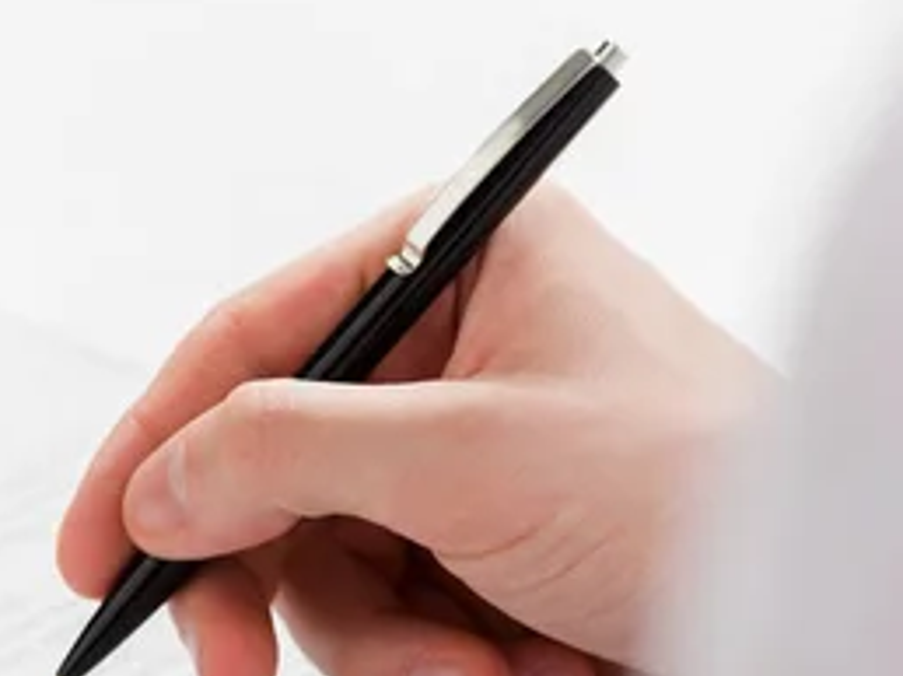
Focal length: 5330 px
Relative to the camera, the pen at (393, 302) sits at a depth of 823mm.
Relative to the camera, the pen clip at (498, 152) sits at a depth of 814mm.
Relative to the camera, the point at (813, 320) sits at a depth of 590mm.
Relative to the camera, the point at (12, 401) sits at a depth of 921mm.
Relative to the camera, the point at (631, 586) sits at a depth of 794mm.
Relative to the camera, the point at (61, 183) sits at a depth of 1033mm.
